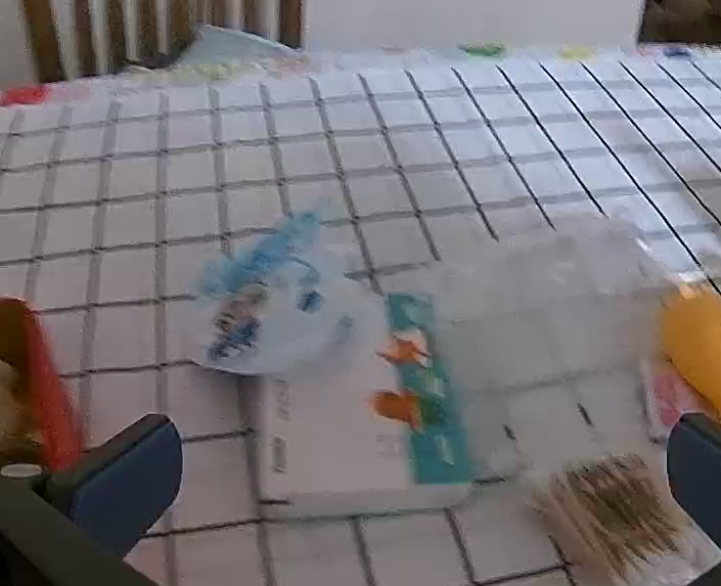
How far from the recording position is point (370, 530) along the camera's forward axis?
29.7 cm

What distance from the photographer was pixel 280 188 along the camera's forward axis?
18.43 inches

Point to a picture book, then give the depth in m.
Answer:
(363, 438), 0.306 m

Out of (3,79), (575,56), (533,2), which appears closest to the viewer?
(575,56)

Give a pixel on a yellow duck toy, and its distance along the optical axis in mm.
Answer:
[716,366], 328 mm

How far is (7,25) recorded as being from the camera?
1.099 m

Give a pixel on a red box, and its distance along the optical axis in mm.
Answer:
[51,387], 288 mm

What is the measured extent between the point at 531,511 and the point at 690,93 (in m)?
0.426

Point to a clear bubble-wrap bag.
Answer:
(537, 335)

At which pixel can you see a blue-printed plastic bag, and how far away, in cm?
[271,315], 34.1 cm

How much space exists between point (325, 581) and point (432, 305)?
14.6 cm

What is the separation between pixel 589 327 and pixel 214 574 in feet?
0.713

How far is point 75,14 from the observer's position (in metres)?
1.079

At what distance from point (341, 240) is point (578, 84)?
0.272 metres

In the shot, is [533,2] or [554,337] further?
[533,2]

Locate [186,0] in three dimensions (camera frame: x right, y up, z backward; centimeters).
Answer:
(-27.0, 43.7, -108.3)

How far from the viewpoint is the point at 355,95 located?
55.4cm

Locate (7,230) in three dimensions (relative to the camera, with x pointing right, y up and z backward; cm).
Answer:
(-21.6, 3.5, -43.3)

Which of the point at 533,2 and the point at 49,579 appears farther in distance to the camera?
the point at 533,2

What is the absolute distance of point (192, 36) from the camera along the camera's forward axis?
1111 millimetres

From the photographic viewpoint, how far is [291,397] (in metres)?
0.321

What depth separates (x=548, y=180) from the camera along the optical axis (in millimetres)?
478
